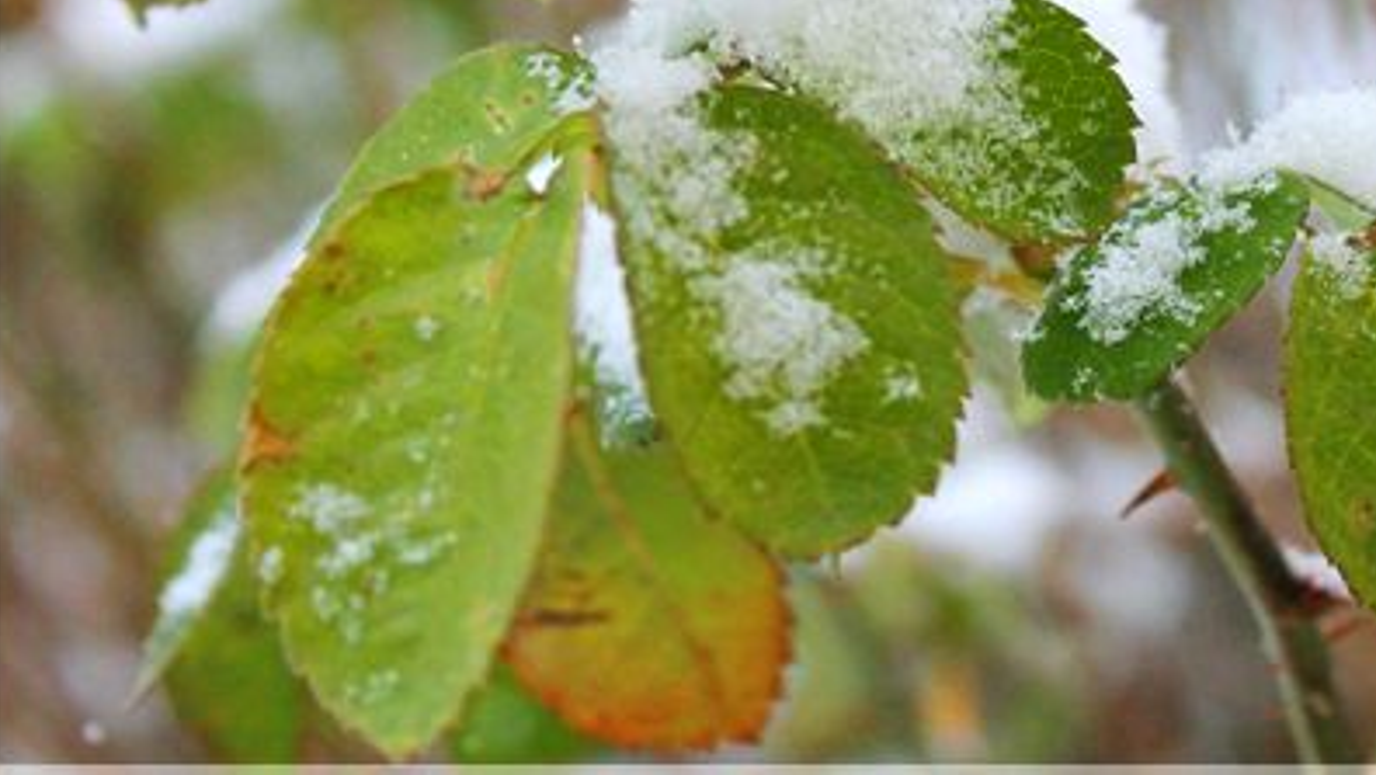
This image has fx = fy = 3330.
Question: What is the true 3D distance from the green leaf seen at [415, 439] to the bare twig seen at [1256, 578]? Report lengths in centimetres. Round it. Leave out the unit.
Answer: 10

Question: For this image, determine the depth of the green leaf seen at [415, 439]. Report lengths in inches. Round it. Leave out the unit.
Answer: 10

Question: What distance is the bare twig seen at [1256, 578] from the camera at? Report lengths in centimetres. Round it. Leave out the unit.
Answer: 32

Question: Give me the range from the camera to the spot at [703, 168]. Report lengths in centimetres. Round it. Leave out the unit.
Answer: 26

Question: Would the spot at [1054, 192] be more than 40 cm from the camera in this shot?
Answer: no

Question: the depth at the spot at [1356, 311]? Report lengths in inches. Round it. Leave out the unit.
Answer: 11

